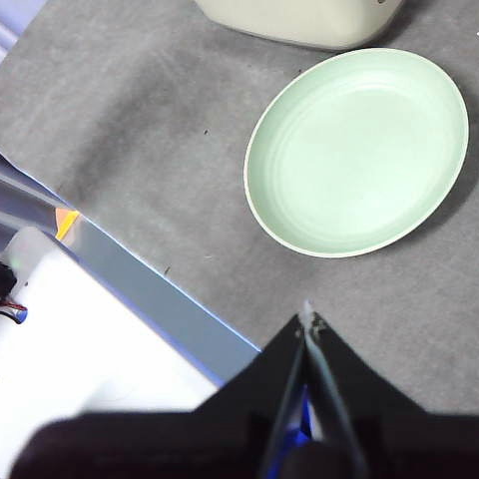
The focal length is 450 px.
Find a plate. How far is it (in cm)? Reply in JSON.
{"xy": [359, 150], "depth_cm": 39.9}
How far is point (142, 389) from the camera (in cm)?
41.0
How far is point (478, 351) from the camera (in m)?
0.309
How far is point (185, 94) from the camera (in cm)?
52.4
